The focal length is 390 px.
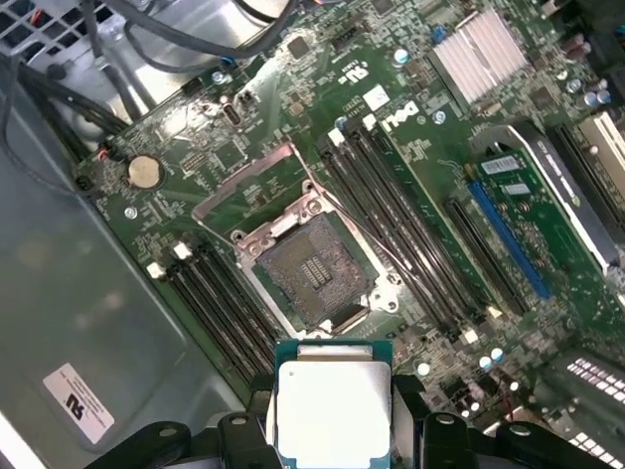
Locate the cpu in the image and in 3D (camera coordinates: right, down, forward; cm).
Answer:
[333, 406], at (0.8, 6.2, 14.0)

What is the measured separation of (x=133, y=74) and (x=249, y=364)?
0.207 metres

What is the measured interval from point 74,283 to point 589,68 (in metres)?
0.327

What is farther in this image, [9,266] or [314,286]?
[314,286]

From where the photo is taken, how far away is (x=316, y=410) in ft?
0.461

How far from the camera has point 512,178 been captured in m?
0.205

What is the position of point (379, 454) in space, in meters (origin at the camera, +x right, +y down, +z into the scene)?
(0.025, 0.082, 0.144)

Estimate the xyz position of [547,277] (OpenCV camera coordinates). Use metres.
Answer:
(0.144, 0.027, 0.239)

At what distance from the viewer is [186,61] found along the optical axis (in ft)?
0.848

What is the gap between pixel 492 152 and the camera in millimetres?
216

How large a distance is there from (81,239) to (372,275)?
175 millimetres

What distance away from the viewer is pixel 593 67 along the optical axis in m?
0.247

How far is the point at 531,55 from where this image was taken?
0.818 feet

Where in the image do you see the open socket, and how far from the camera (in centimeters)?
[311, 268], 25.5 centimeters

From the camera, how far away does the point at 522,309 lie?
0.252 meters

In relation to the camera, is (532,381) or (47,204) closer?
(47,204)

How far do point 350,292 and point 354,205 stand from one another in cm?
5.7

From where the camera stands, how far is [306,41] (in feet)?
0.808

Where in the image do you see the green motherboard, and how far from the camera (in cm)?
(412, 194), 23.9 cm

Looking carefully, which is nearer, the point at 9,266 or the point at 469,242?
the point at 9,266
